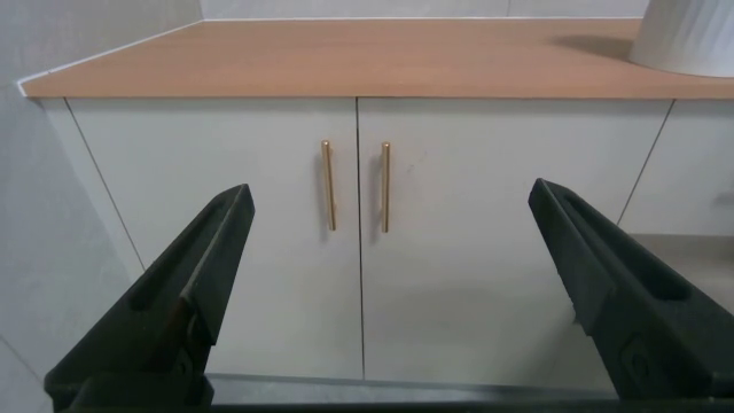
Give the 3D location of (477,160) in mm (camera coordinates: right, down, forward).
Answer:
(159, -73, 523)

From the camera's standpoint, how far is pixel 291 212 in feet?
1.94

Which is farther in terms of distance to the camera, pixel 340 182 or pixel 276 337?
pixel 276 337

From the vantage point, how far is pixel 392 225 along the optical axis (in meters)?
0.60

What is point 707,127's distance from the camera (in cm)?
48.2

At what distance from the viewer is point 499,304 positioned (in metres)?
0.69

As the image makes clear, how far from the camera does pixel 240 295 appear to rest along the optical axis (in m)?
0.70

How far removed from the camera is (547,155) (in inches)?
20.23

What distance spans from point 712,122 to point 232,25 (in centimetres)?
93.3

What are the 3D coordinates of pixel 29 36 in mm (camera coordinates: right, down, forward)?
(-456, -241, 506)

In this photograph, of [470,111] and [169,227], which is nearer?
[470,111]

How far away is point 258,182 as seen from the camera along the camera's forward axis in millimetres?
561

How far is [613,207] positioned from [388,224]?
1.119 ft

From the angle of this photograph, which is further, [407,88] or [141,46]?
[141,46]

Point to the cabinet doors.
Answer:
[352, 230]

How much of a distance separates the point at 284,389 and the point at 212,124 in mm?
716

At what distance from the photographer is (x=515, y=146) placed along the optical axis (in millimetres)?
508

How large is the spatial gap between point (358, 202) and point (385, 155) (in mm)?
110
